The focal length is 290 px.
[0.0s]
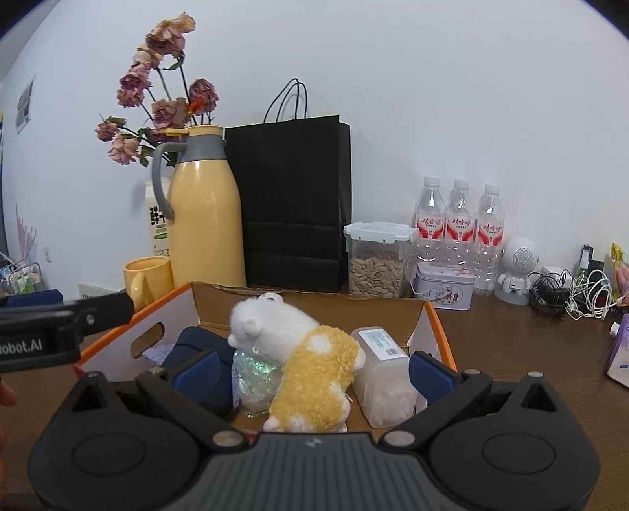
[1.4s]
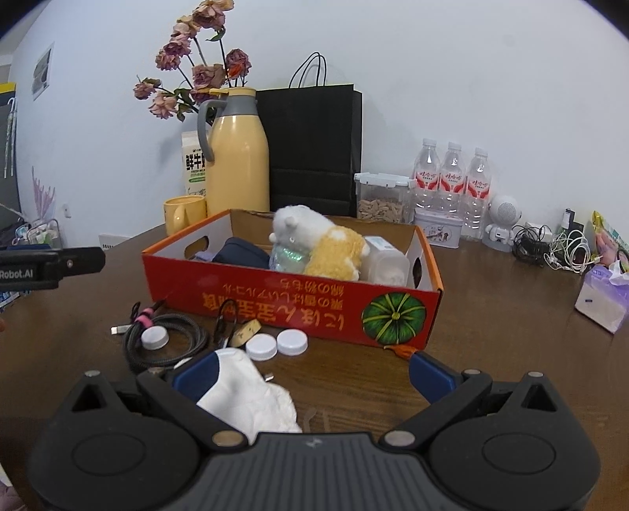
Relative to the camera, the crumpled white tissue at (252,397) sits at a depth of 18.5cm.
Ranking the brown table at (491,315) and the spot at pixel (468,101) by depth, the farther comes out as the spot at pixel (468,101).
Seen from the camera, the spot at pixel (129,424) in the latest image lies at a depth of 5.3cm.
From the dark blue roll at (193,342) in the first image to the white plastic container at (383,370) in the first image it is 19.2cm.
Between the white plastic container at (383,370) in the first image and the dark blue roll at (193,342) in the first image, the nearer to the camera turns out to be the white plastic container.
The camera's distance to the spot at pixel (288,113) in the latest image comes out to 58.9cm.
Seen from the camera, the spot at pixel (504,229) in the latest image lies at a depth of 58.7cm.
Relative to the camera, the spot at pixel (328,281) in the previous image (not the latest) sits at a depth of 55.2cm.
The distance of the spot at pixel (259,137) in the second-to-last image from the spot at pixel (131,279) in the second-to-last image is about 35.8cm.
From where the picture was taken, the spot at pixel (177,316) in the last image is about 29.8cm away.
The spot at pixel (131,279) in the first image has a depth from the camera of 44.5cm.
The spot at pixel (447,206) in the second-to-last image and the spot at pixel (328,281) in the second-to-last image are 28.6cm apart.
